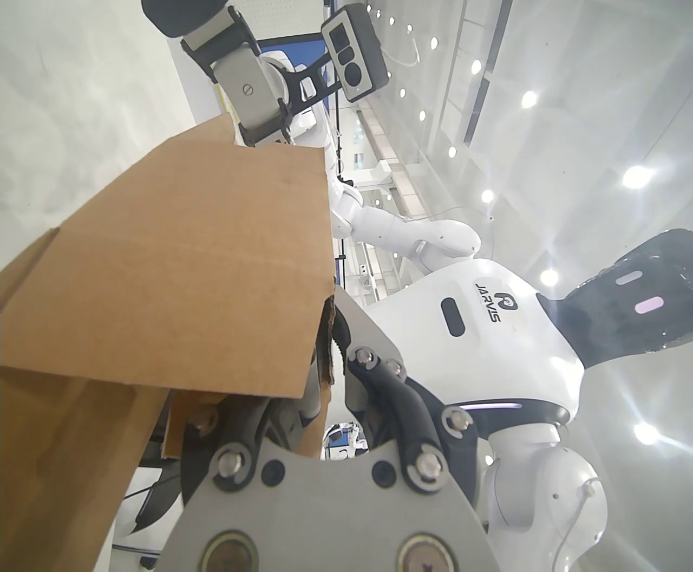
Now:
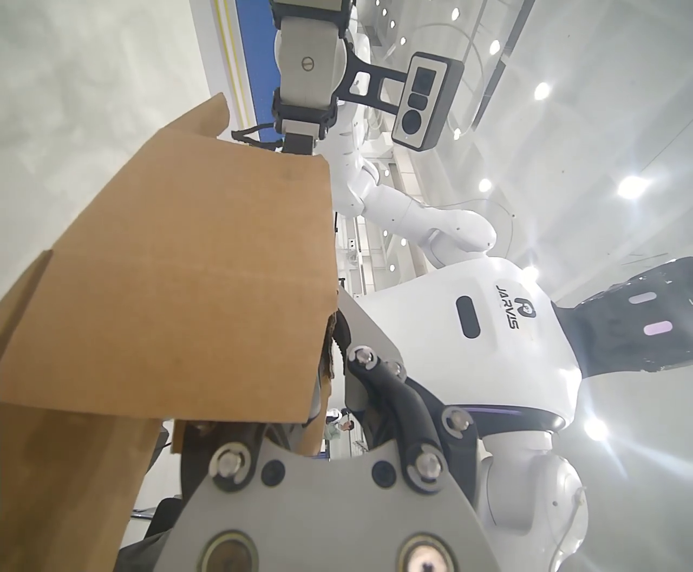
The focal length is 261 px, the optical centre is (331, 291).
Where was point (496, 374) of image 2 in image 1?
[485, 367]
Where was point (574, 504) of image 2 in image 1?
[582, 495]
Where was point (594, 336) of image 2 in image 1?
[588, 323]
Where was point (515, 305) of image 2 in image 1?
[495, 300]
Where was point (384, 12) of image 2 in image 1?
hidden
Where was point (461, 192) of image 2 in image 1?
[464, 205]
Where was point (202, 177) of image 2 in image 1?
moved
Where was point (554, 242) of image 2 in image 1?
[568, 242]
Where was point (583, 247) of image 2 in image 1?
[599, 244]
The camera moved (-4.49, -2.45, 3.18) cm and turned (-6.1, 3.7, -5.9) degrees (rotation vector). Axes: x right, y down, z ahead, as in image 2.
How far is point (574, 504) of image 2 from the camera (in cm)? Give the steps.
Match in image 1: (582, 495)
Lens distortion: too large to triangulate
Depth by eye ≈ 28.9 cm
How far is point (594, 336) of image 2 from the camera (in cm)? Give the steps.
Match in image 1: (588, 323)
Lens distortion: too large to triangulate
Depth by eye ≈ 40.9 cm
